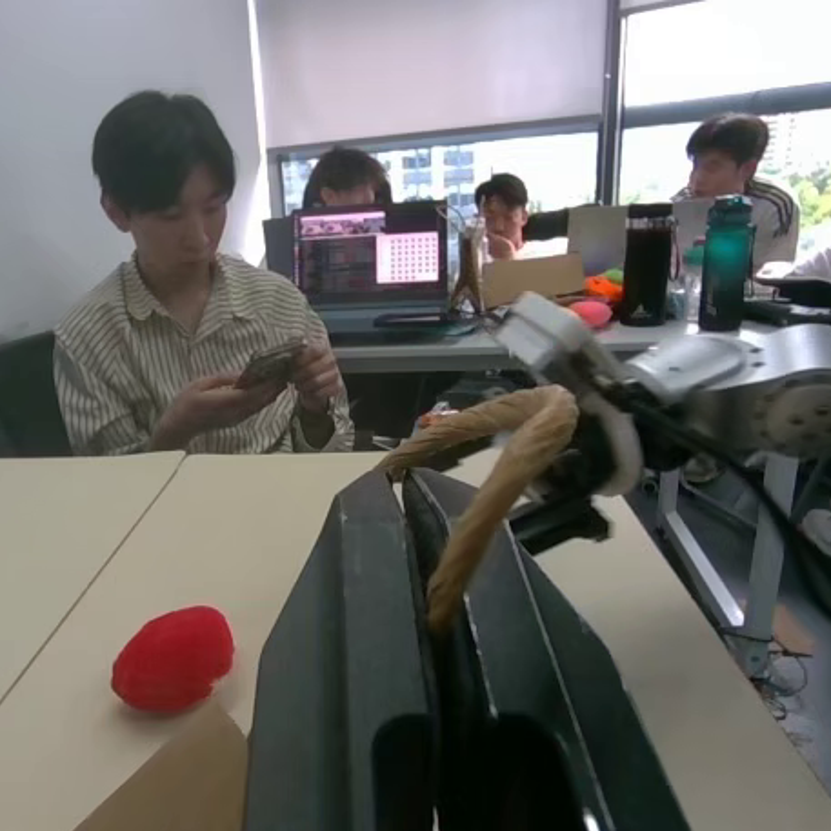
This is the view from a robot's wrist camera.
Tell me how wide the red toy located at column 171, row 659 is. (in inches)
Somewhere near 2.9 in.
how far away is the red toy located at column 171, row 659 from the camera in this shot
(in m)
0.412 m from the camera.
